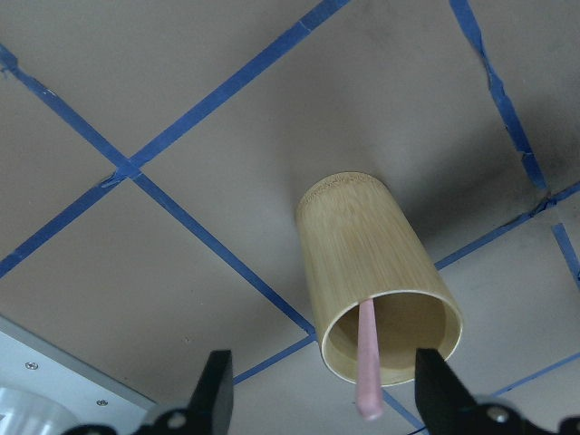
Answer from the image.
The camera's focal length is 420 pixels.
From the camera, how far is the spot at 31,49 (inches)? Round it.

10 in

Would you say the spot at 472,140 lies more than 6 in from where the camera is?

yes

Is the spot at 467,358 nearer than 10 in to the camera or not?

no

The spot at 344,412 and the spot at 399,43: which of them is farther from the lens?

the spot at 344,412

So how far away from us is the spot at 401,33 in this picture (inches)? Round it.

10 in

